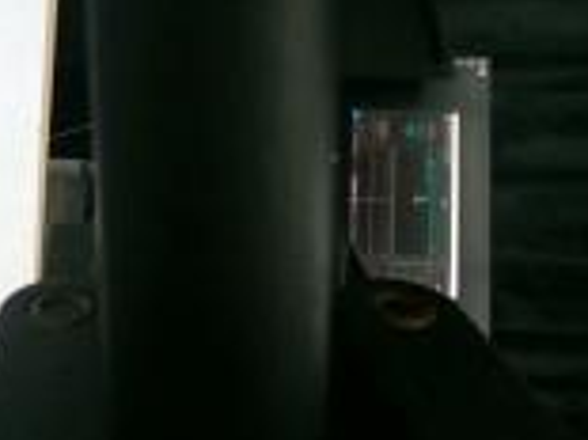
The z-distance from the camera to the point at (468, 267) is 182 cm.
Going straight from the point at (468, 142) to the point at (468, 396) covers 177 cm.
As the crow flies, the point at (582, 32) to the point at (62, 366) is 242 cm.
The camera sees the point at (434, 271) at a depth of 179 cm.
The vector from the point at (434, 271) to the point at (479, 180) has a length of 21 cm.
In camera coordinates, the point at (468, 142) has a depth of 180 cm.
The point at (468, 396) appears at a camera distance of 7 cm.
Relative to the point at (62, 366), the point at (479, 180) is further back by 174 cm.
